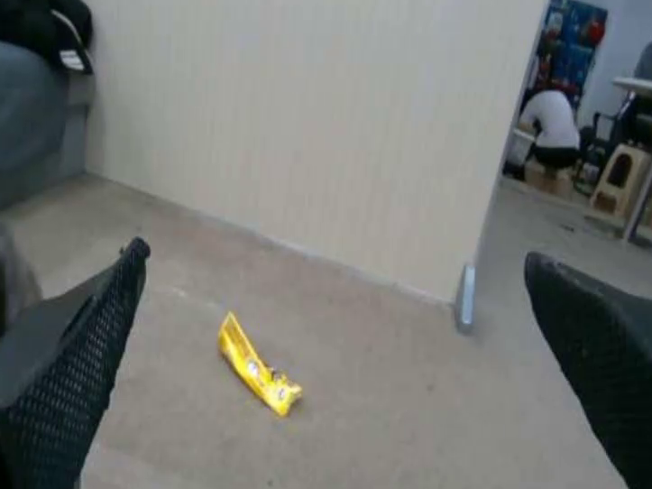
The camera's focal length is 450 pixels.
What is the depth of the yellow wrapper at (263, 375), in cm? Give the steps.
Actual size ≈ 18.1 cm
Edges: (220, 328), (290, 404)
Apparent size = sqrt((290 - 220)^2 + (404 - 328)^2) = 103 px
Depth = focal length * actual size / apparent size = 450 * 18.1 / 103 = 79.1 cm
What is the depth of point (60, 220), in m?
1.119
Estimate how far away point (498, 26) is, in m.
1.128
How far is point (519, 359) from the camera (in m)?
1.158
